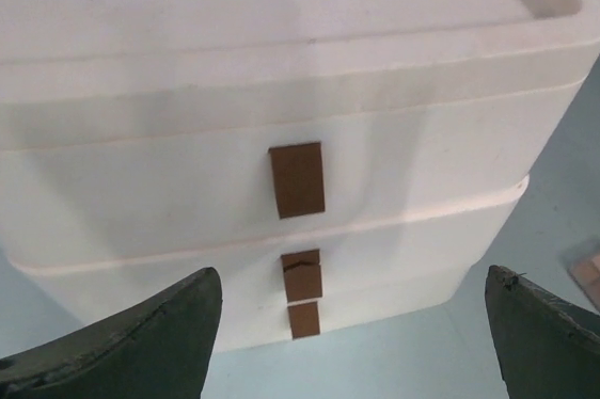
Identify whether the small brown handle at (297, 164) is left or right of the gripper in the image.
left
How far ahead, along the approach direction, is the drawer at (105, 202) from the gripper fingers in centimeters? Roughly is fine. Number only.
5
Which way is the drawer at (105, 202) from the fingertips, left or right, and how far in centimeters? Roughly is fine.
left 10
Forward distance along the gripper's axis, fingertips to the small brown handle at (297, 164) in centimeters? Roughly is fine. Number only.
6
